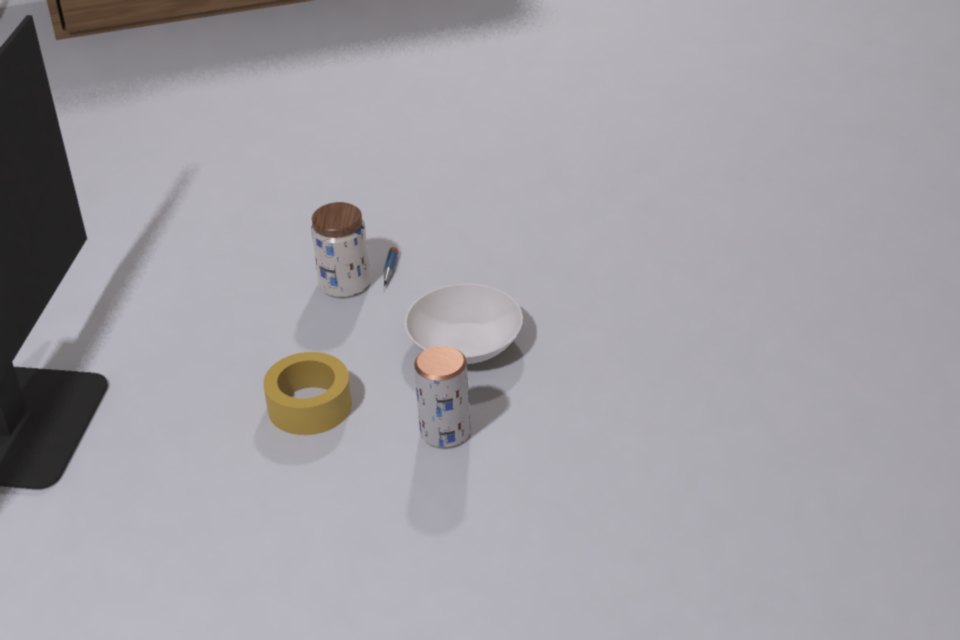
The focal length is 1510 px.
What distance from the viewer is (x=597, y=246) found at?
2270 mm

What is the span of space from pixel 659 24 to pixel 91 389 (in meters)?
1.317

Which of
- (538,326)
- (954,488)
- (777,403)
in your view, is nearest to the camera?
(954,488)

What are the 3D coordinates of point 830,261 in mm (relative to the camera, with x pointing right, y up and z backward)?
(514, 86, -2218)

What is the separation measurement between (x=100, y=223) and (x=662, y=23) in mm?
1107

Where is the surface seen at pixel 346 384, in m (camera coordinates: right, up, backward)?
(-0.174, -0.084, -1.972)

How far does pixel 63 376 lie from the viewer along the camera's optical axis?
2.066 m

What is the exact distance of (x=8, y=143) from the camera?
189.2cm

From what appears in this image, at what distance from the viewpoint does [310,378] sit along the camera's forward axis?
203.3 cm

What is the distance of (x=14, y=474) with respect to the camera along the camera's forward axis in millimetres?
1919

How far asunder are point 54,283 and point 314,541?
1.789ft

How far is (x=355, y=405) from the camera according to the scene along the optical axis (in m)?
2.011

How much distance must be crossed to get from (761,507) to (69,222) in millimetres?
1011

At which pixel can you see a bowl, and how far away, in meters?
[465,320], 2.135 meters

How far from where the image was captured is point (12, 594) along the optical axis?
5.823ft

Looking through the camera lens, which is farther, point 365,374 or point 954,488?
point 365,374

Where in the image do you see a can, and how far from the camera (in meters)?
[442, 396], 1.881 meters

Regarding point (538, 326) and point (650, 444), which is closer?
point (650, 444)

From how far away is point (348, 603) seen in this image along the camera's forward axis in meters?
1.744
